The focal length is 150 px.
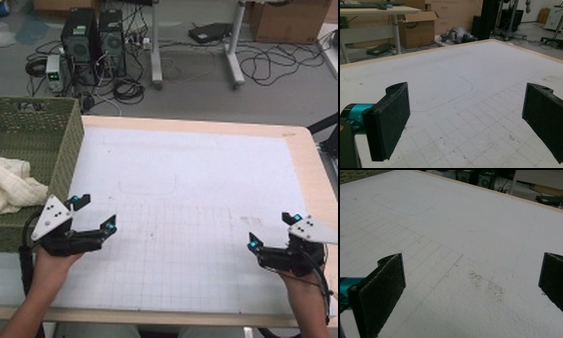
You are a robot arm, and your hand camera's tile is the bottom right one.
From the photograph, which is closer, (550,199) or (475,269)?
(475,269)

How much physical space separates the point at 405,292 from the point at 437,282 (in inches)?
1.56

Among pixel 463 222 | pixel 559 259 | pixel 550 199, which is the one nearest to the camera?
pixel 559 259

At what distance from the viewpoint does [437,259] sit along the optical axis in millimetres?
220

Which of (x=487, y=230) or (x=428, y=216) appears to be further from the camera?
(x=428, y=216)

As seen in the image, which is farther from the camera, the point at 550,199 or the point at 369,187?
the point at 550,199

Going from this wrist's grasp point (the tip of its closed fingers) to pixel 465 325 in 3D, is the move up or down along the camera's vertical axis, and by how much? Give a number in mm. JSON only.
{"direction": "down", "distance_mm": 67}

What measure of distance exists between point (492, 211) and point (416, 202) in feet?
0.570

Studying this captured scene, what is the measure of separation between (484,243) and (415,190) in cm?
26.3

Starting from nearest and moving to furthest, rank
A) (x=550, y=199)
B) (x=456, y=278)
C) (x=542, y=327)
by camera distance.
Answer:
(x=542, y=327) → (x=456, y=278) → (x=550, y=199)

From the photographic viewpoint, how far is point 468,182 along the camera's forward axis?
5.200 ft

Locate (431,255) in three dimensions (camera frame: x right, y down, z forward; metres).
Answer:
(-0.029, 0.003, 0.226)

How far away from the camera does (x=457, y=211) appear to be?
0.327m

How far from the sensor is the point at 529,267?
0.708 ft

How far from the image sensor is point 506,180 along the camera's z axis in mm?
2367

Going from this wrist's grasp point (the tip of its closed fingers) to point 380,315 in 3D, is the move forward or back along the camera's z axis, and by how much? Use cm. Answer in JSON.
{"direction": "back", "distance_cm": 4.6}

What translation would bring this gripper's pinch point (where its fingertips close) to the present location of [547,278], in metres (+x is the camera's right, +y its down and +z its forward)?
(0.044, 0.008, -0.026)

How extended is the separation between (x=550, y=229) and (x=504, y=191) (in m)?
1.946

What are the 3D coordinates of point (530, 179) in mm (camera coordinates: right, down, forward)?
(857, -805, 1607)

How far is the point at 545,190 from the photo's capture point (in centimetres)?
208.8

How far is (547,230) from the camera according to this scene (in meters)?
0.289

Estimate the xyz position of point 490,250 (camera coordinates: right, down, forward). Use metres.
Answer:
(0.062, -0.005, 0.239)

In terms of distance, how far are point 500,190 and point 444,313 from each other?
2149 mm

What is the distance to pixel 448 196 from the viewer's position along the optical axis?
383mm

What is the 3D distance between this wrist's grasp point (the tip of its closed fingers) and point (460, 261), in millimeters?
107

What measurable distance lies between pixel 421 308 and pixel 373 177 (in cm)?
45.9

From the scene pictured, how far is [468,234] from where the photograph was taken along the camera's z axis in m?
0.267
